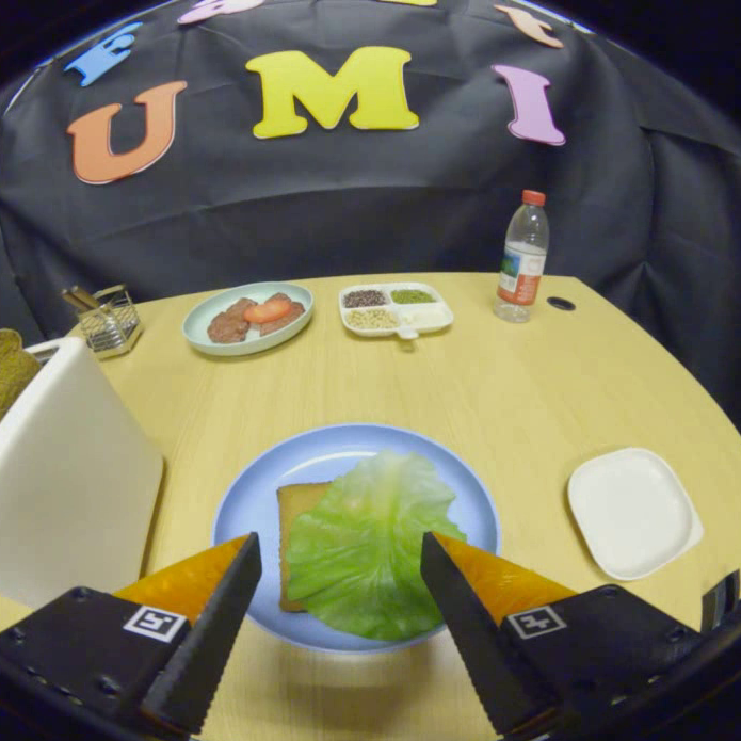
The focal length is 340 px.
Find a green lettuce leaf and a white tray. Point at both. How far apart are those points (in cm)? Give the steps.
Green lettuce leaf: at (354, 550), depth ≈ 20.3 cm
White tray: at (424, 318), depth ≈ 47.4 cm
Difference across the image ≈ 26.2 cm
Depth difference = 47.4 − 20.3 = 27.1 cm
Distance = √(difference across the image² + depth difference²) = √(26.2² + 27.1²) = 37.7 cm
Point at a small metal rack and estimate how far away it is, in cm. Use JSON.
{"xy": [112, 328], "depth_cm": 42.9}
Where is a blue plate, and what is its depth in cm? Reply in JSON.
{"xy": [316, 456], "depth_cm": 28.8}
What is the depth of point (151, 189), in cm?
53.1
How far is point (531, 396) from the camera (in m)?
0.357
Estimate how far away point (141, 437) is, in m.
0.250
